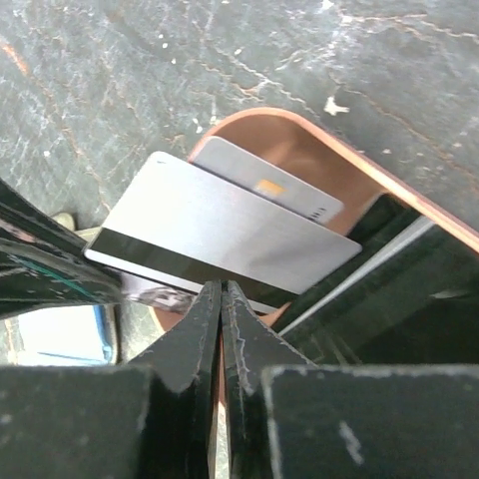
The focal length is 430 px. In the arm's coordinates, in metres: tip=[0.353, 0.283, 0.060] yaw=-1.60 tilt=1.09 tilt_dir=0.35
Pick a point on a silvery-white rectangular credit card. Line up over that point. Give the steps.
Silvery-white rectangular credit card: pixel (223, 159)
Going straight down, the gripper lands at: (259, 287)
Error right in the image ≈ 0.016 m (measured parallel to the ground, though from here the point appears left of the landing spot)
Error up in the image ≈ 0.039 m
Image right, in the arm's axes = (cos(yaw), sin(yaw)) = (cos(-1.60), sin(-1.60)) = (-0.029, -1.000)
Image up, in the arm's axes = (-sin(yaw), cos(yaw)) = (1.000, -0.029)
Move = error right · image right + error up · image up = 0.016 · (-0.029, -1.000) + 0.039 · (1.000, -0.029) = (0.039, -0.017) m
Target = tip + move = (0.353, 0.283) + (0.039, -0.017) = (0.392, 0.266) m
Length of the move = √(0.039² + (-0.017)²) = 0.043 m
Lined up already (within 0.02 m)? 0.043 ≥ 0.02, so no
